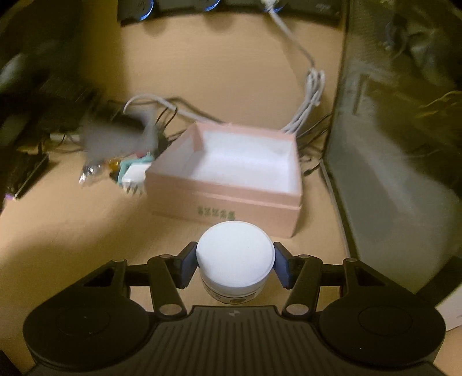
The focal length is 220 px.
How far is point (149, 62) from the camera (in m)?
0.405
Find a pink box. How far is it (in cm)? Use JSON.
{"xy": [228, 176], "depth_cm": 37.7}
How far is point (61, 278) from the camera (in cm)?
19.1
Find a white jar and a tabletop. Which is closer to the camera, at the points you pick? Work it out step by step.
White jar: at (234, 257), depth ≈ 12.3 cm
Tabletop: at (72, 231), depth ≈ 25.2 cm
Compare the depths: 12.3 < 25.2
Closer to the camera: white jar
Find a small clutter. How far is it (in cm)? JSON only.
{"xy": [127, 171], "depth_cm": 33.8}
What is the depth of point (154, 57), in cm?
39.6
